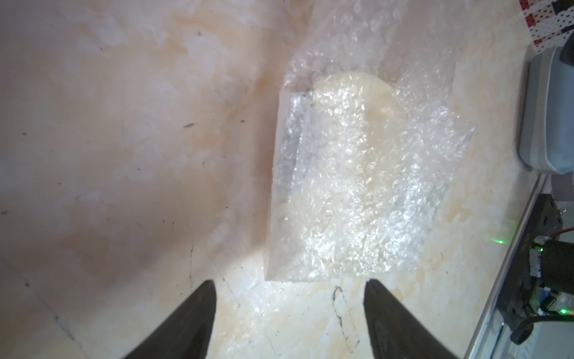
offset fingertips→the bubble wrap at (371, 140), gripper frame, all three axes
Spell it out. two inches right; two inches up; three inches forward
